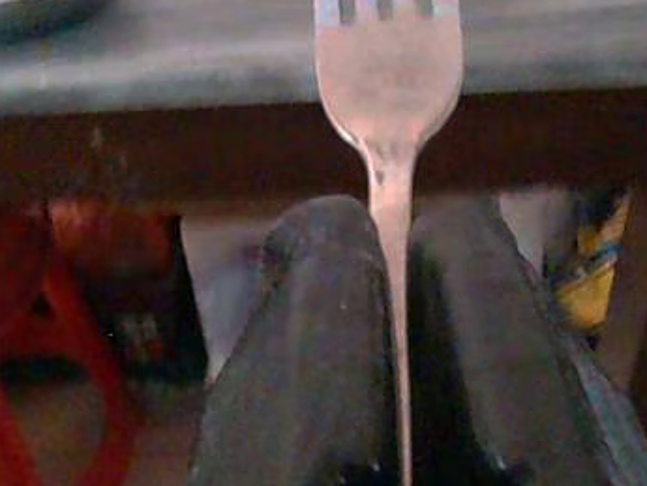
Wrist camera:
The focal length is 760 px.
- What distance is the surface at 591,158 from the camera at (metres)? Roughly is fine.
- 0.39 metres.
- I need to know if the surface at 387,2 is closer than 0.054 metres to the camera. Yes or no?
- No.
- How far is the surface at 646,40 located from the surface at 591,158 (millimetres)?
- 68 millimetres.
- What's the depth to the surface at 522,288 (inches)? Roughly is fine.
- 3 inches.
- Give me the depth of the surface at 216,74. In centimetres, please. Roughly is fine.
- 36 centimetres.
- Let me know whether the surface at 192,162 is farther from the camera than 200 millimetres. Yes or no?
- Yes.
